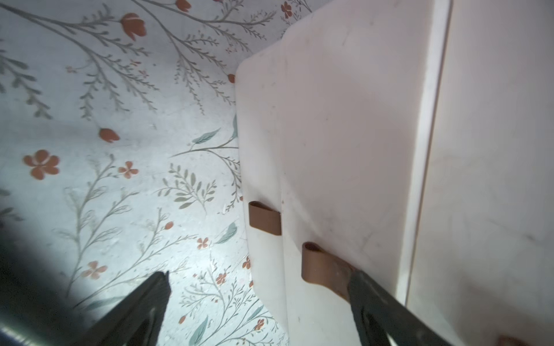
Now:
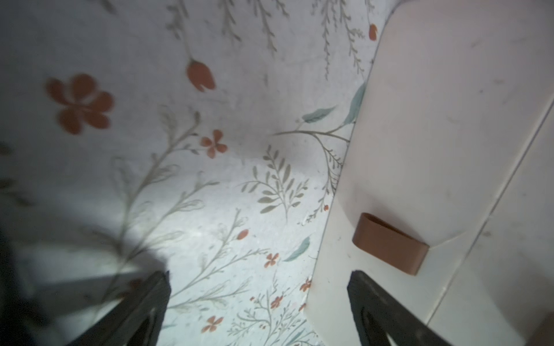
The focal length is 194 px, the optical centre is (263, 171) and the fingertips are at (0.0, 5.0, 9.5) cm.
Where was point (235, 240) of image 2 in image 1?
[164, 230]
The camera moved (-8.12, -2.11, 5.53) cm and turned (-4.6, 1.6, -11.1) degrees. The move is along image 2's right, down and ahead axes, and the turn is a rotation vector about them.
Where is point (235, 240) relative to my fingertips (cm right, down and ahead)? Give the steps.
Match in image 1: (164, 230)
Lens distortion: small
Corrected for the turn = (164, 230) rotated by (4.6, -1.6, 11.1) degrees = (151, 194)
Disparity in x = 151 − 235 = -84 px
Pixels from centre = 151 − 263 = -112 px
Depth = (focal length × move right − pixels from centre × move ahead) ÷ disparity = (194 × (-8.12) − (-112) × 5.53) ÷ (-84) = (-1575.28 − (-619.36)) ÷ (-84) = -955.92 ÷ (-84) = 11.4 cm
Right of the camera ≈ -1.6 cm
Down from the camera ≈ 3.8 cm
From the fingertips = (right, down, depth) − fingertips = (-1.6, 3.8, 11.4) − (0.0, 5.0, 9.5) = (-1.6, -1.2, 1.9) cm
Would closing now pinch that exact spot? no
